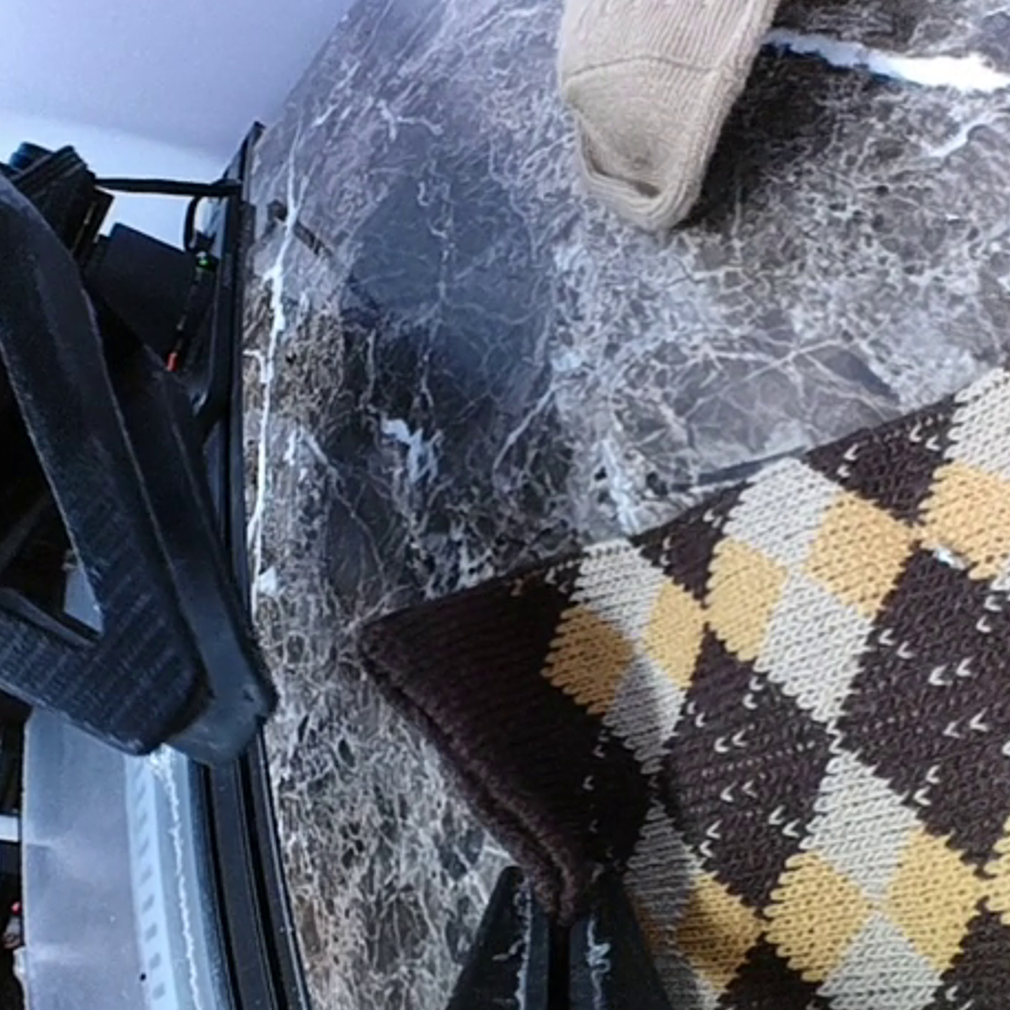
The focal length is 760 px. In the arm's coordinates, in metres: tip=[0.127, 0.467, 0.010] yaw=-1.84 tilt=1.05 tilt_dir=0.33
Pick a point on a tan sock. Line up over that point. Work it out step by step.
Tan sock: at (655, 54)
Going straight down, the gripper lands at: (591, 894)
Offset right in the image ≈ 0.037 m
Offset up in the image ≈ 0.112 m
Image right, in the arm's axes = (cos(yaw), sin(yaw)) = (cos(-1.84), sin(-1.84)) = (-0.266, -0.964)
Image up, in the arm's axes = (-sin(yaw), cos(yaw)) = (0.964, -0.266)
Move = offset right · image right + offset up · image up = 0.037 · (-0.266, -0.964) + 0.112 · (0.964, -0.266) = (0.098, -0.065) m
Goal = tip + move = (0.127, 0.467) + (0.098, -0.065) = (0.225, 0.402) m
Distance to move = √(0.098² + (-0.065)²) = 0.118 m
Lined up already (within 0.02 m)? 0.118 ≥ 0.02, so no
